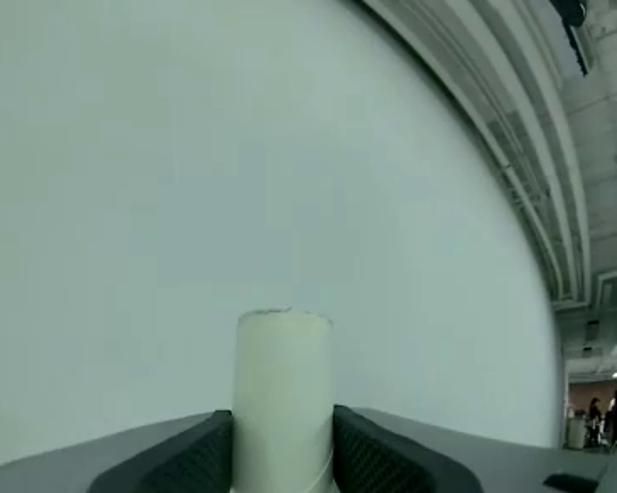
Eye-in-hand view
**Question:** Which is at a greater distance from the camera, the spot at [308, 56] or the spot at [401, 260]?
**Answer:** the spot at [308, 56]

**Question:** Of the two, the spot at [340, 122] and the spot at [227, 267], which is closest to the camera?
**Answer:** the spot at [227, 267]

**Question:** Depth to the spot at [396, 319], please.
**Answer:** 396 mm

